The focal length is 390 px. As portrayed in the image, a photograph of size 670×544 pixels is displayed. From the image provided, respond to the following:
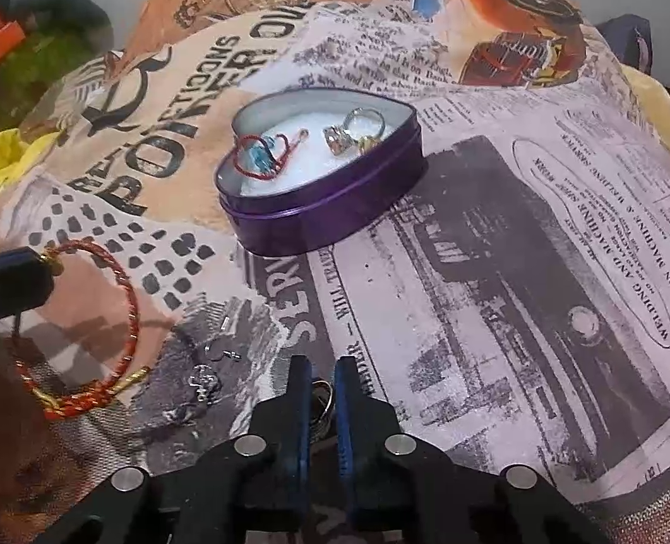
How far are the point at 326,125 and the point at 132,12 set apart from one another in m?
1.653

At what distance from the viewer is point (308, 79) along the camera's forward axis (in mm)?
245

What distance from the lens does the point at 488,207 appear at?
0.167 metres

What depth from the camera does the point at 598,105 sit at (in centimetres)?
22.1

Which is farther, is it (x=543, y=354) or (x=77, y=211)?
(x=77, y=211)

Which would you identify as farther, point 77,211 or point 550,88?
point 550,88

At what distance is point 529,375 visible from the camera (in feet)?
0.376

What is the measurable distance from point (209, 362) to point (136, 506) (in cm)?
8.8

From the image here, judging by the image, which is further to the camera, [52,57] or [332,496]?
[52,57]

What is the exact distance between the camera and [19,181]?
194 millimetres

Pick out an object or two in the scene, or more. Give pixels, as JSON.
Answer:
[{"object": "thin gold-toned ring", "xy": [323, 404]}]

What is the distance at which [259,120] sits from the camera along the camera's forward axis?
0.204 meters

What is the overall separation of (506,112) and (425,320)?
0.159 meters

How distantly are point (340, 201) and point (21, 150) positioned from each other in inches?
28.04

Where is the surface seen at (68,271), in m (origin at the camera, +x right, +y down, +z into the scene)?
(-0.134, 0.000, 0.164)

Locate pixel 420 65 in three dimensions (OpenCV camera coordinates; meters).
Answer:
(0.067, -0.157, 0.264)

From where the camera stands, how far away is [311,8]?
319 millimetres

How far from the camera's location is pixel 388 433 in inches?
3.32
